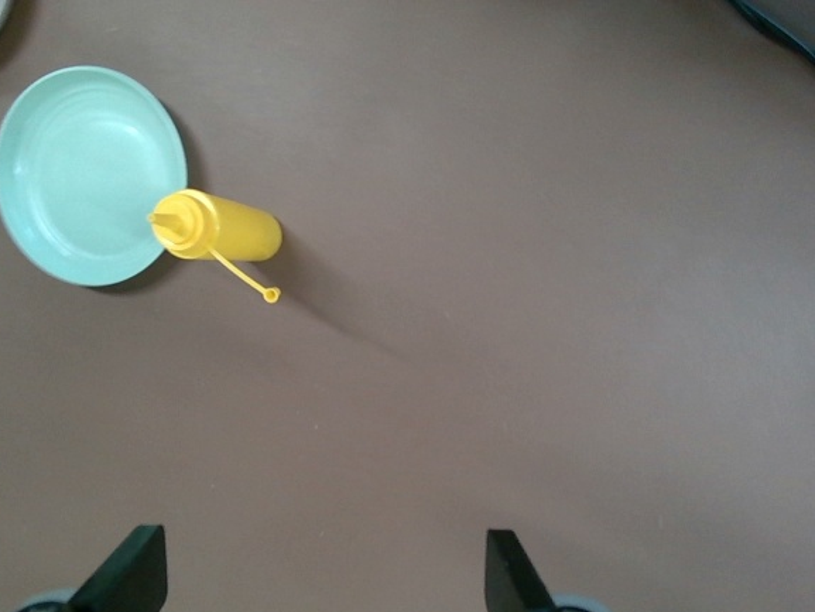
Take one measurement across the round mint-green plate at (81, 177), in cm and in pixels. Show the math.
Real size ~ 20.1 cm
Opposite edges: (50, 275), (123, 74)
Size in the image = sqrt((123 - 50)**2 + (275 - 74)**2) = 214 px
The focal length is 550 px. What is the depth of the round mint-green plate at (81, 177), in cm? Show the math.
Depth = focal length * real size / size in the image = 550 * 20.1 / 214 = 51.7 cm
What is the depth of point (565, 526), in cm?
50.4
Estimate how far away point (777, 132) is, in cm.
43.2
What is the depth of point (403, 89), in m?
0.474
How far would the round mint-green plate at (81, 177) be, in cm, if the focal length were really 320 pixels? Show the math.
Depth = focal length * real size / size in the image = 320 * 20.1 / 214 = 30.1 cm
